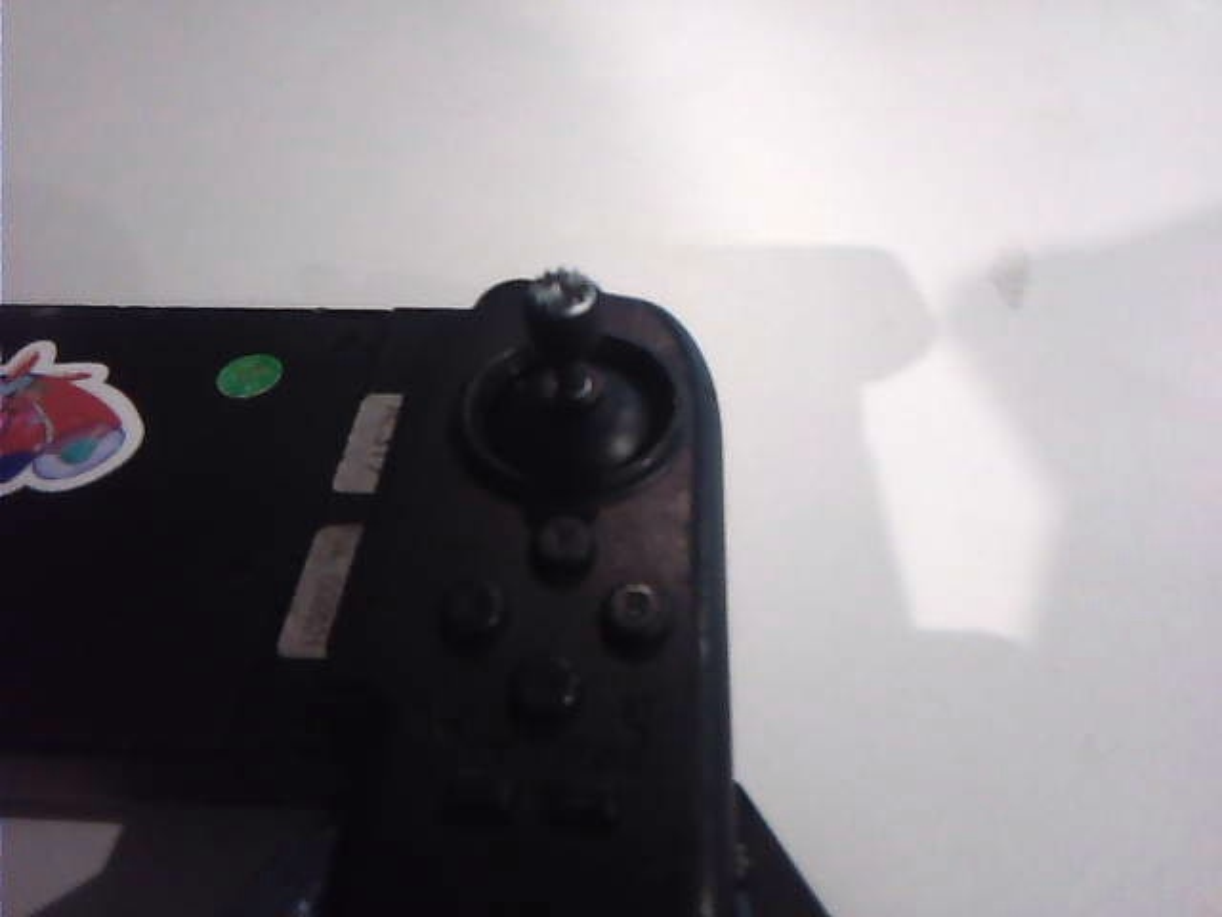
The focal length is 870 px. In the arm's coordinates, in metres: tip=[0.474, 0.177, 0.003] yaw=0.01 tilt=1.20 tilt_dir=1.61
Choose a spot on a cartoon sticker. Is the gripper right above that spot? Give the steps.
Cartoon sticker: at (69, 428)
Going straight down, the gripper lands at: (540, 793)
Offset right in the picture ≈ -0.077 m
Offset up in the picture ≈ 0.054 m
Picture right, in the arm's axes = (cos(yaw), sin(yaw)) = (cos(0.01), sin(0.01)) = (1.000, 0.010)
Picture up, in the arm's axes = (-sin(yaw), cos(yaw)) = (-0.010, 1.000)
Move = offset right × picture right + offset up × picture up = -0.077 × (1.000, 0.010) + 0.054 × (-0.010, 1.000) = (-0.078, 0.053) m
Target = tip + move = (0.474, 0.177) + (-0.078, 0.053) = (0.396, 0.230) m
Distance to move = √((-0.078)² + 0.053²) = 0.094 m
Lined up (within 0.02 m)? 0.094 ≥ 0.02, so no
